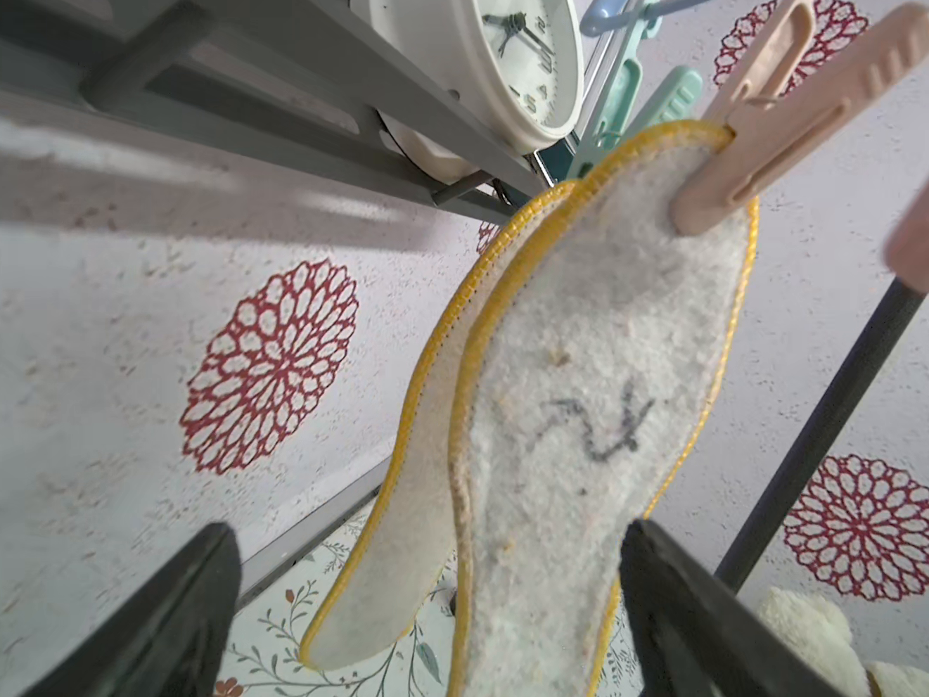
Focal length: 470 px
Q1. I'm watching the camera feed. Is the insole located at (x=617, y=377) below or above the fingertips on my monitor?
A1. above

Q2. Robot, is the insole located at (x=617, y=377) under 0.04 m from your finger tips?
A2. no

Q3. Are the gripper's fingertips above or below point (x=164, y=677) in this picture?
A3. above

